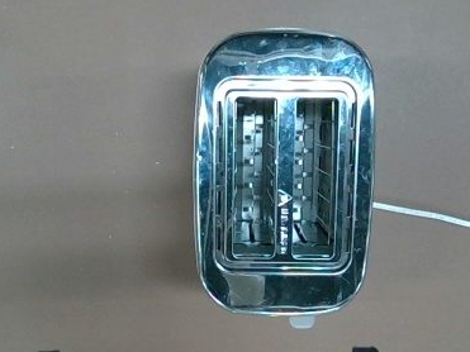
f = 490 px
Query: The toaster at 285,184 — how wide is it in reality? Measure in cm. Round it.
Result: Approximately 15 centimetres.
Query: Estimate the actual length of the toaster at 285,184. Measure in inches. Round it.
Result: I'd say 10 inches.
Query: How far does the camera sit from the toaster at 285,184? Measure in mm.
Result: The camera is 417 millimetres from the toaster at 285,184.
